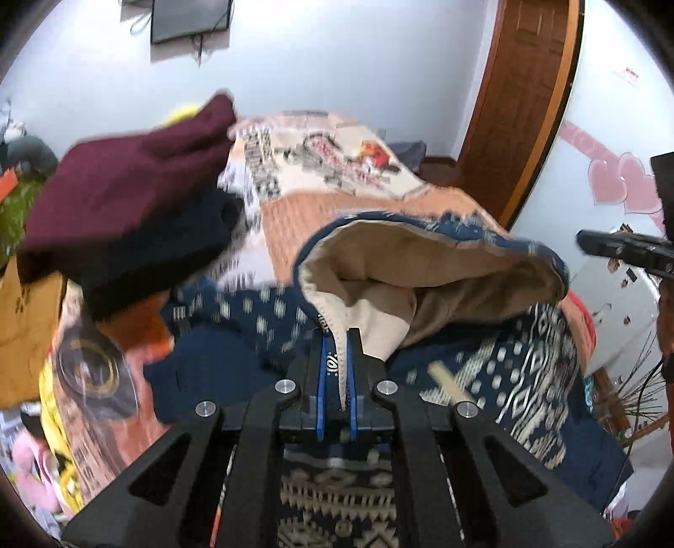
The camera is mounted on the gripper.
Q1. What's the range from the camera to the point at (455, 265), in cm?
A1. Approx. 14.8 cm.

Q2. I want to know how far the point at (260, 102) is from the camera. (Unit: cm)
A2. Approx. 113.6 cm.

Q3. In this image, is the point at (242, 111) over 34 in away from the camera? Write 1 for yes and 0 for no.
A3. 1

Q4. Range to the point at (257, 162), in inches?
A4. Approx. 21.1 in.

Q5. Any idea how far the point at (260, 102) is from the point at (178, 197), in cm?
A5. Approx. 130.8 cm.

